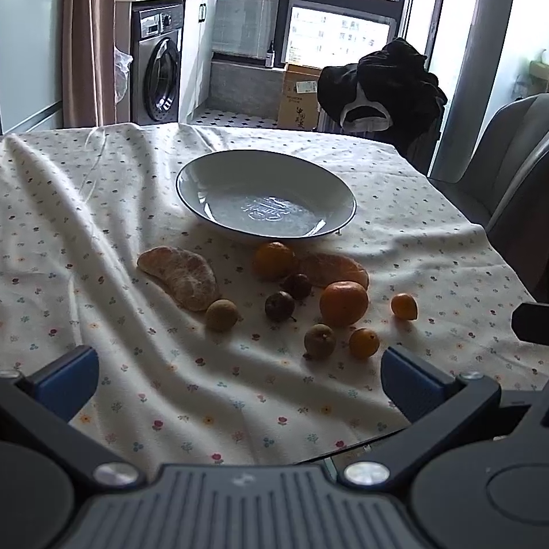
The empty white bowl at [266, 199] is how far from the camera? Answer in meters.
0.533 meters
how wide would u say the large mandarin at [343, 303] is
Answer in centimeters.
4.5 centimeters
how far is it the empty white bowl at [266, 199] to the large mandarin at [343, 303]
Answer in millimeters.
210 millimeters
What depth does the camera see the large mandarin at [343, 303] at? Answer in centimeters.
36.3 centimeters
